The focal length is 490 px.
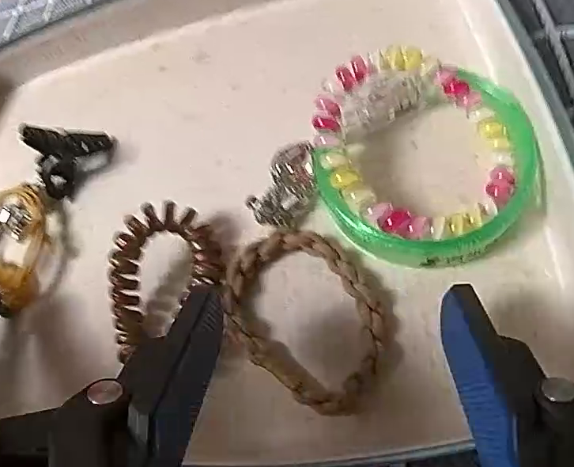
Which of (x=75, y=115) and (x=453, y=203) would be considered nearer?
(x=453, y=203)

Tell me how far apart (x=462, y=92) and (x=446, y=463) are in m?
0.119

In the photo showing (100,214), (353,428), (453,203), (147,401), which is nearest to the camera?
(147,401)

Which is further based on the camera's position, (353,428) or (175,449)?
(353,428)

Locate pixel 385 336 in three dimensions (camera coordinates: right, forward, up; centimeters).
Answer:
(2.9, 14.3, -3.2)

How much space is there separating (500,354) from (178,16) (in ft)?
0.713

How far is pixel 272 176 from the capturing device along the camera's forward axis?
0.532ft

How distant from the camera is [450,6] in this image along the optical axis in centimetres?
19.3

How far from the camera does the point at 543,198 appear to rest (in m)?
0.142

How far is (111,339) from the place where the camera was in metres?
0.169

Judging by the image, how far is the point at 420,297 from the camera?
146 mm

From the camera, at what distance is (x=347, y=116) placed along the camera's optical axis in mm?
153

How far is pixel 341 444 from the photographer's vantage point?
0.134 metres

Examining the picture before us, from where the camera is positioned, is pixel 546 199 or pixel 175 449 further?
pixel 546 199

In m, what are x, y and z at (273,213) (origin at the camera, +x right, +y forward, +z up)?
(-0.004, 0.163, 0.007)

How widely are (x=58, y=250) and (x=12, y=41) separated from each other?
0.458 feet

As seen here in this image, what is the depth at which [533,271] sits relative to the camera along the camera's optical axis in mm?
138

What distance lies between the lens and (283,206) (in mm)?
163

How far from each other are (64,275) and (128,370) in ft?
0.383

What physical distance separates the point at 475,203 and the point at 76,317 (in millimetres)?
153

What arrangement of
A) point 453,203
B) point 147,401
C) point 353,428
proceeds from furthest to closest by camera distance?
1. point 453,203
2. point 353,428
3. point 147,401

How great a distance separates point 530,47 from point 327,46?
0.300 feet

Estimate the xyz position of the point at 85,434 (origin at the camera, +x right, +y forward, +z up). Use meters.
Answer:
(-0.033, 0.071, -0.034)
